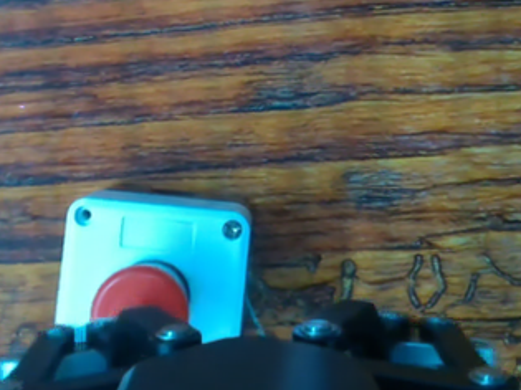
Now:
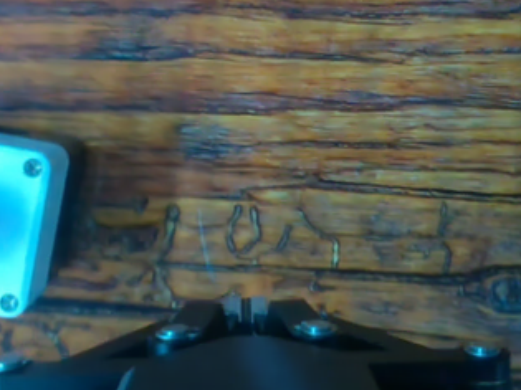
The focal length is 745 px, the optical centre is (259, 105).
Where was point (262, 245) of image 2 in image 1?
[447, 297]
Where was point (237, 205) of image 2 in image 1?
[417, 255]
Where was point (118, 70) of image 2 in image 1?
[278, 120]
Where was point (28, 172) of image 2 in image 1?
[228, 235]
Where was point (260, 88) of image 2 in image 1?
[430, 127]
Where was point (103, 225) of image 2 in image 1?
[275, 288]
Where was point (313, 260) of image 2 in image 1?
[505, 309]
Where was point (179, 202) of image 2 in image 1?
[354, 256]
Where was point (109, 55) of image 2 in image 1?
[268, 105]
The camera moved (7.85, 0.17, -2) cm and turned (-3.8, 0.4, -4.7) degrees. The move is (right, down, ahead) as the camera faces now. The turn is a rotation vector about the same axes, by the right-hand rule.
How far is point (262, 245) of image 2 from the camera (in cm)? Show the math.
Same point in image 1: (447, 297)
Lens distortion: small
With the camera's turn undone = (447, 297) rotated by (3.8, -0.4, 4.7) degrees = (425, 259)
Shift in x = 425 − 262 = 163 px
Pixels from centre = 425 − 259 = 166 px
Depth = (focal length × move right − pixels from centre × move ahead) ÷ shift = (745 × 7.85 − 166 × (-2)) ÷ 163 = (5848.25 − (-332)) ÷ 163 = 6180.25 ÷ 163 = 37.9 cm
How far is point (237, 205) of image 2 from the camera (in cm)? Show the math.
Same point in image 1: (417, 255)
Lens distortion: small
With the camera's turn undone = (417, 255) rotated by (3.8, -0.4, 4.7) degrees = (399, 216)
Shift in x = 399 − 237 = 162 px
Pixels from centre = 399 − 259 = 140 px
Depth = (focal length × move right − pixels from centre × move ahead) ÷ shift = (745 × 7.85 − 140 × (-2)) ÷ 162 = (5848.25 − (-280)) ÷ 162 = 6128.25 ÷ 162 = 37.8 cm
